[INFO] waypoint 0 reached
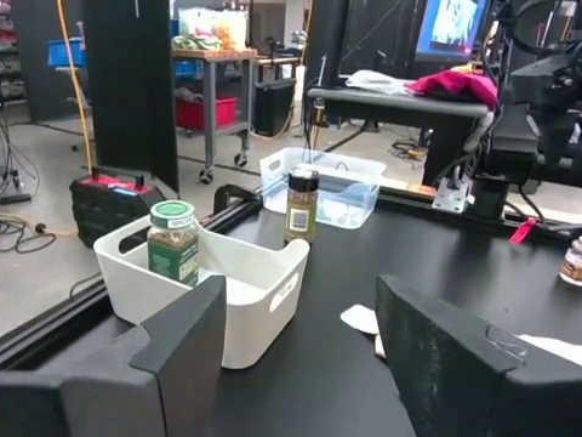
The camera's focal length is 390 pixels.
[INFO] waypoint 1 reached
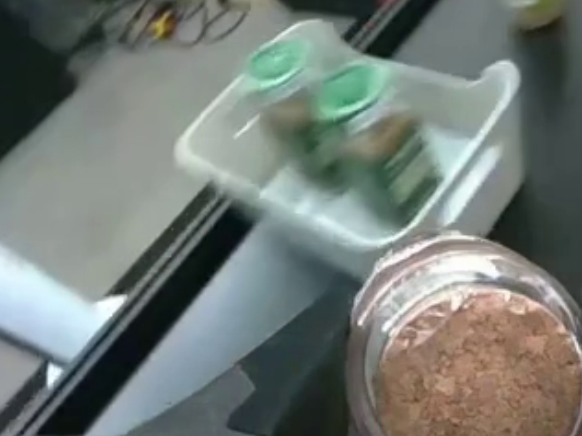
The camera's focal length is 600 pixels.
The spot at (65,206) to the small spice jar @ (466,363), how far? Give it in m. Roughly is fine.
About 2.2 m.

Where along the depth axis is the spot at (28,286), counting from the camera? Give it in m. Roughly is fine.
About 1.5 m.

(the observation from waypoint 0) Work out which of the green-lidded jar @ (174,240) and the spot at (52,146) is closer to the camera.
The green-lidded jar @ (174,240).

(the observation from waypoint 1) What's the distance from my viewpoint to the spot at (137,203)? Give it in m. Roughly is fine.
About 2.0 m.

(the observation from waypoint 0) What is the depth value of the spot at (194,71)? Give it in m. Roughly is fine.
About 3.3 m.

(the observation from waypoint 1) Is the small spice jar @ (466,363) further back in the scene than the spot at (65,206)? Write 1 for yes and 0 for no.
0

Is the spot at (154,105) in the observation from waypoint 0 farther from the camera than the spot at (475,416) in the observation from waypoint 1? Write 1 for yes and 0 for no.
1

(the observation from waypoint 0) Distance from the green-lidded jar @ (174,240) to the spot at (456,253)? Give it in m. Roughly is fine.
About 0.4 m.

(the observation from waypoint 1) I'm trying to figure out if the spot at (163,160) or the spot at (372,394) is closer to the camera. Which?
The spot at (372,394).

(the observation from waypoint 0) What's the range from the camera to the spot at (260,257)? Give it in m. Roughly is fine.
About 0.5 m.

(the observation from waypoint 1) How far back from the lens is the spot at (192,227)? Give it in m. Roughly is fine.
About 0.5 m.

